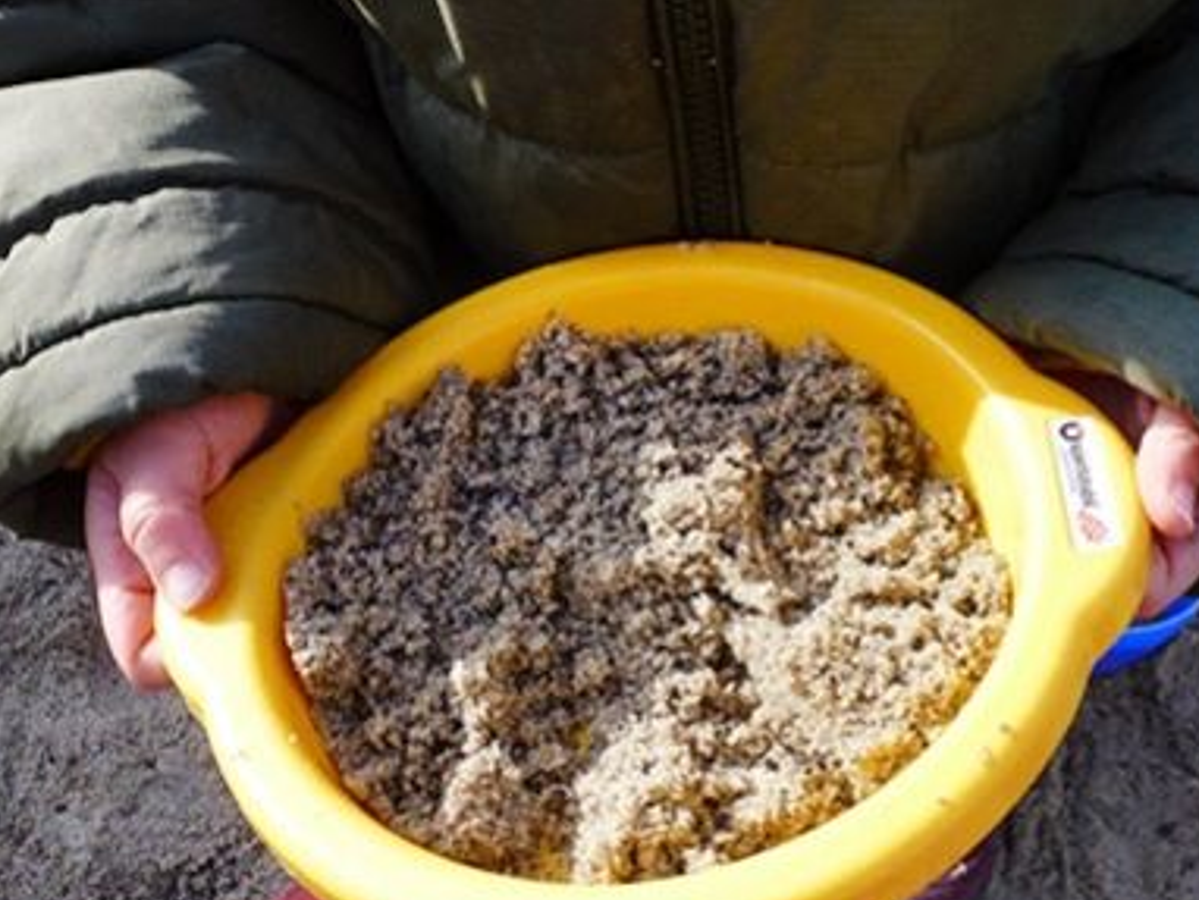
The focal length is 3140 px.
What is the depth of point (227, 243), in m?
0.80
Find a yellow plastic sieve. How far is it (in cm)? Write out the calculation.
Location: (801, 876)
Edge pixels: (227, 782), (1131, 481)
Span in pixels = sqrt((1131 - 227)^2 + (782 - 481)^2) = 953 px
Real span ≈ 22.7 cm
Distance from the camera = focal length * real span / span in pixels = 3140 * 22.7 / 953 = 74.8 cm
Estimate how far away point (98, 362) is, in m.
0.78
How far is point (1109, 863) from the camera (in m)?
1.05
